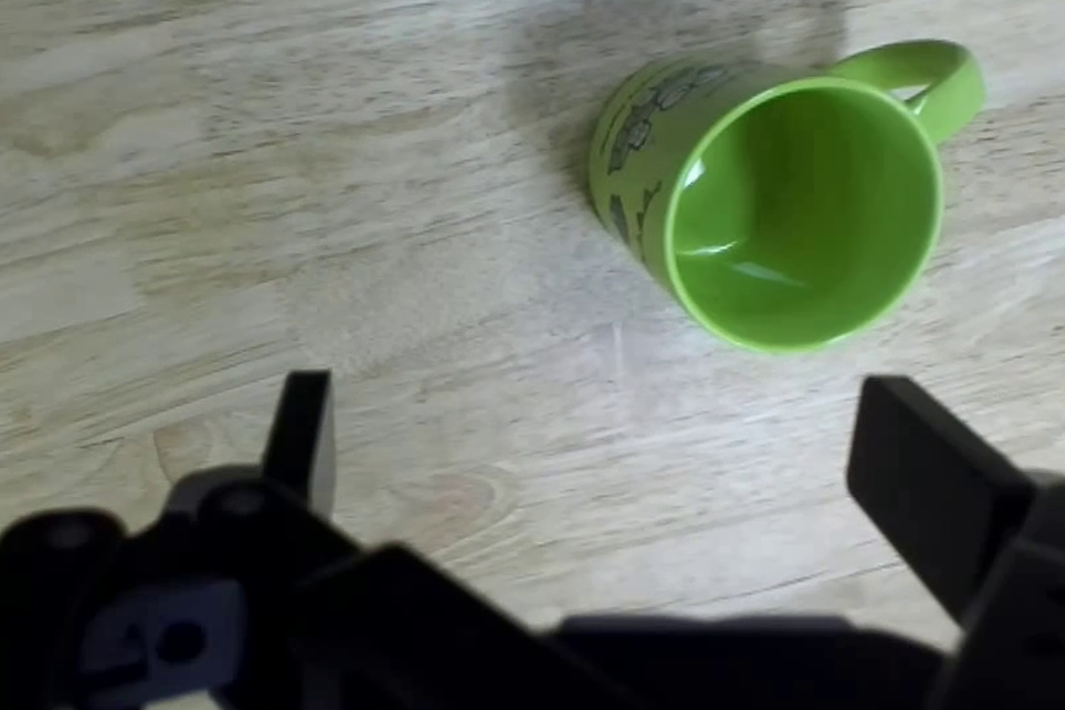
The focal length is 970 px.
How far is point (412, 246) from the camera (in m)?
0.379
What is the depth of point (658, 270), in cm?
30.2
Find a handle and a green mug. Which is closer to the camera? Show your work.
Handle: at (932, 65), depth ≈ 31.1 cm
Green mug: at (761, 164), depth ≈ 37.2 cm
Depths: 31.1 < 37.2
Closer: handle
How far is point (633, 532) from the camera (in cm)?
43.0
